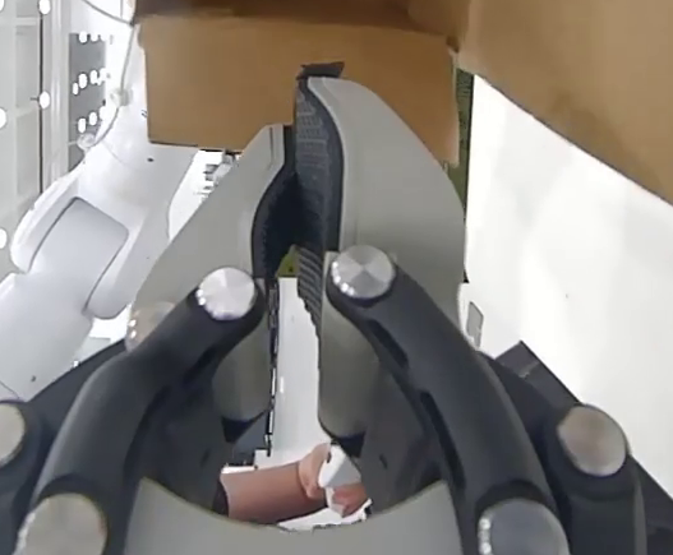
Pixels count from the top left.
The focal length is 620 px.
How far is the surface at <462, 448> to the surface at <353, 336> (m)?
0.025
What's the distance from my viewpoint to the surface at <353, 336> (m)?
0.091
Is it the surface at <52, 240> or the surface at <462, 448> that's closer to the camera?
surface at <462, 448>
